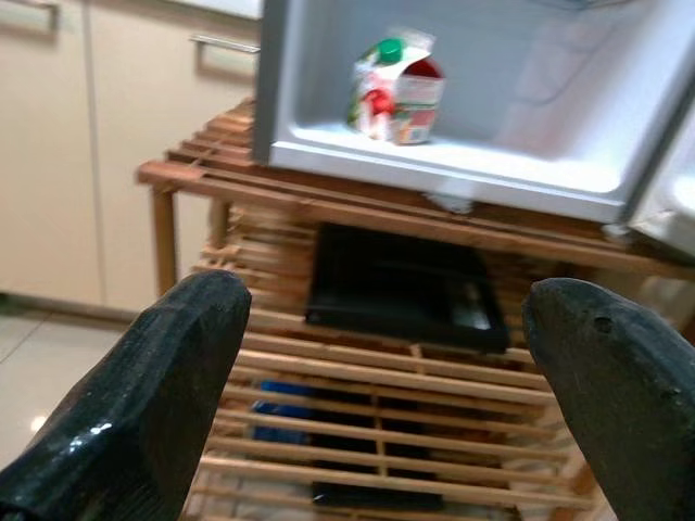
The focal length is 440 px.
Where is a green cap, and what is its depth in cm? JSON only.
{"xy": [392, 46], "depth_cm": 44.7}
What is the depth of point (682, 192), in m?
0.333
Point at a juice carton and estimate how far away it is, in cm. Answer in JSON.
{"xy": [399, 81], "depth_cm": 44.5}
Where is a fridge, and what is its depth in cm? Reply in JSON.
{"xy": [566, 118], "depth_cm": 54.8}
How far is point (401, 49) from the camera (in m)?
0.446
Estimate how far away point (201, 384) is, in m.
0.075
